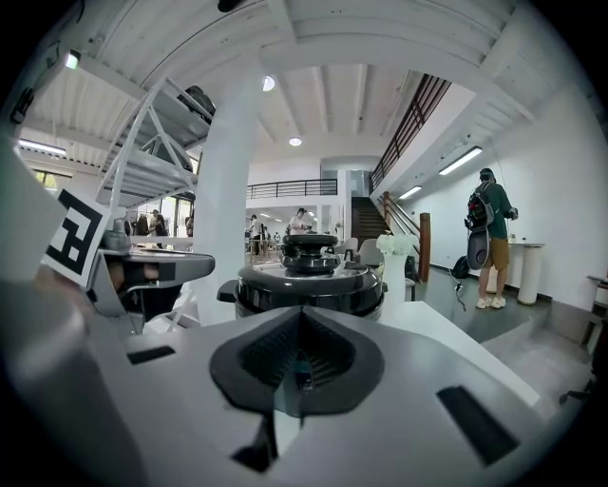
Operator: nearer the camera? point column 214, row 122 or point column 256, row 114
Tell me briefly.
Robot: I'd say point column 214, row 122.
Operator: I'm trying to figure out if point column 285, row 294 or point column 295, row 177 is closer to the camera. Which? Tell me briefly.
Robot: Point column 285, row 294, it seems.
Operator: Work out how far point column 256, row 114 is from point column 207, row 321. Answer in cm. Tell me briefly.
Robot: Around 151.4 cm, point to point.
Operator: Based on this photo, what's the distance between point column 353, row 151 and point column 295, row 177 (cm)? Tell me briefly.
Robot: approx 294.4 cm
